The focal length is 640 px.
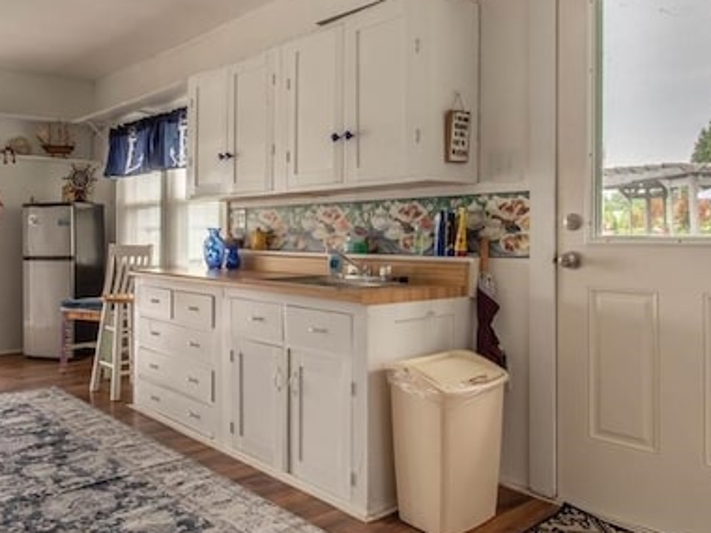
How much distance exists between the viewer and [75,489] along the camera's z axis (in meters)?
2.49

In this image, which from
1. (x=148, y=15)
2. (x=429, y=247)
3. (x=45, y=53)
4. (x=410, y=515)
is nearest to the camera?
(x=410, y=515)

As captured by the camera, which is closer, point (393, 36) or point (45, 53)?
point (393, 36)

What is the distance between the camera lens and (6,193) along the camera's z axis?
5.29 meters

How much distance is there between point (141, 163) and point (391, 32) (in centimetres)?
293

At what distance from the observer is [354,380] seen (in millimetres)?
2435

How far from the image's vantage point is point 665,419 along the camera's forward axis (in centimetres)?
242

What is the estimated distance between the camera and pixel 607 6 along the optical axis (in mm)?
2521

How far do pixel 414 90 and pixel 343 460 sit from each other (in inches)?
59.9

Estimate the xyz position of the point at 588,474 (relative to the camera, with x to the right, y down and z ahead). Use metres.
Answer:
(0.87, 0.79, 2.62)

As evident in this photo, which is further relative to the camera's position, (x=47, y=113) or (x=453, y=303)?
(x=47, y=113)

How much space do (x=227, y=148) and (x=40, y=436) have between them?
1.87m

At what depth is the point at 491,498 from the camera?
250 cm

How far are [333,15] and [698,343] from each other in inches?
92.1

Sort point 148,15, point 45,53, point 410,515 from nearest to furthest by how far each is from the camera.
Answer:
point 410,515, point 148,15, point 45,53

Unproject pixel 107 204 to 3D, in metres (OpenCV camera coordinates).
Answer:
(-2.34, -0.58, 5.70)

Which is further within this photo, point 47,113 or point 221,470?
point 47,113

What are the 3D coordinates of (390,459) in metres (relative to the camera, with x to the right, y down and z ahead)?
(0.12, 0.73, 2.50)

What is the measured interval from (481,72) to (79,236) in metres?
3.77

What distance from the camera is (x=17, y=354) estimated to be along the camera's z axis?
5265 mm

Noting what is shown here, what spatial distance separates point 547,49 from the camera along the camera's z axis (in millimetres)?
2630

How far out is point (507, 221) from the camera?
110 inches

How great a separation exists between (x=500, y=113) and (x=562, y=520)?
5.30 feet
